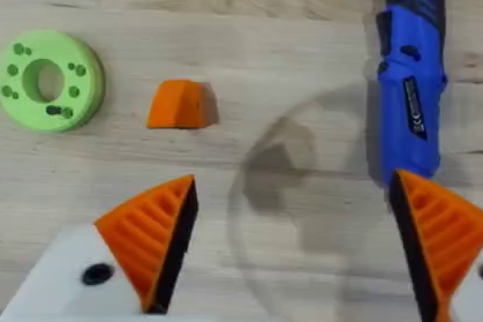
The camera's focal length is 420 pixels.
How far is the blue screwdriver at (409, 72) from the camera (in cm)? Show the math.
True size: about 5.2 cm
Edge pixels: (378, 73), (444, 72)
Apparent size = sqrt((444 - 378)^2 + (73 - 72)^2) = 66 px
Depth = focal length * true size / apparent size = 420 * 5.2 / 66 = 33.1 cm
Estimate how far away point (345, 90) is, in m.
0.374
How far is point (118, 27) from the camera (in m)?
0.379
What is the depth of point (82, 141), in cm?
38.8
